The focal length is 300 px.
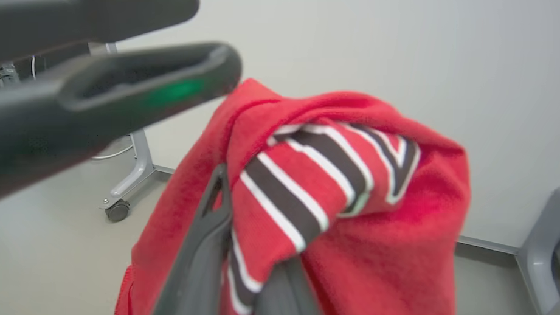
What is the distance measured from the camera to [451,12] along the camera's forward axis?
0.479 m

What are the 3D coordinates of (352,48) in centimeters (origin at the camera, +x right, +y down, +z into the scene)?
(12.8, -19.4, 54.8)

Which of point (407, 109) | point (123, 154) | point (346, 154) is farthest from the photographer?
point (123, 154)

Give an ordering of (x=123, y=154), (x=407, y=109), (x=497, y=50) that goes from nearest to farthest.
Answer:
(x=497, y=50) → (x=407, y=109) → (x=123, y=154)

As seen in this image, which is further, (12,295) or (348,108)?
(12,295)

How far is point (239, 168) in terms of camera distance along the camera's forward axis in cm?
7.6

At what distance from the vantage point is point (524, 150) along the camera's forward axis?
0.547 metres

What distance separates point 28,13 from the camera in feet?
0.212

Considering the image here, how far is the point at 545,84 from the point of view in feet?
1.609

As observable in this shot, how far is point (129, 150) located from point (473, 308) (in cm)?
113.7

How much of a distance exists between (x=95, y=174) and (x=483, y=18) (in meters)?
1.119

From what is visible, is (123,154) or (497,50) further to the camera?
(123,154)

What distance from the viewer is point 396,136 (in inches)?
3.26

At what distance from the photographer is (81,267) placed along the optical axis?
0.657 m

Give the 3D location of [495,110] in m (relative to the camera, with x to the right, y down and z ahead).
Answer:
(0.354, -0.078, 0.531)

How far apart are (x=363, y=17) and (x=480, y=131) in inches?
11.10

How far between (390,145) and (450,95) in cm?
53.9

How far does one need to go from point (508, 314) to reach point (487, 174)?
0.912 feet

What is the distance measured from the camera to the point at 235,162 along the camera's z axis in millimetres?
78

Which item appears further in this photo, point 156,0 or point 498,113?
point 498,113

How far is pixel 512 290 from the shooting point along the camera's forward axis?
65.3 cm

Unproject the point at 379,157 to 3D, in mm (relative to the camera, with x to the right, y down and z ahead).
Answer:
(24, 0, 75)

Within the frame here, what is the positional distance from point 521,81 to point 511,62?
1.40 inches
